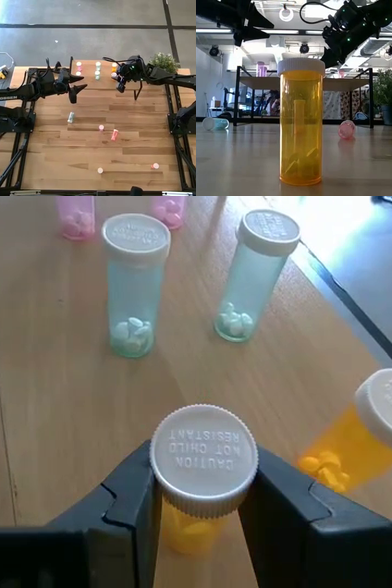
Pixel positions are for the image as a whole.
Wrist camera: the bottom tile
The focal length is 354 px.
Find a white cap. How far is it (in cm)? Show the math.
Location: (203, 469)
Edge pixels: (184, 407), (227, 513)
Span in the image = √((227 - 184)² + (513 - 407)²) = 114 px
Actual span ≈ 2.8 cm
Depth = focal length · actual span / span in the image = 354 · 2.8 / 114 = 8.7 cm
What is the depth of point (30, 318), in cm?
18.5
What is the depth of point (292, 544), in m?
0.07
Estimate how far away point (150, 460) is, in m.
0.09
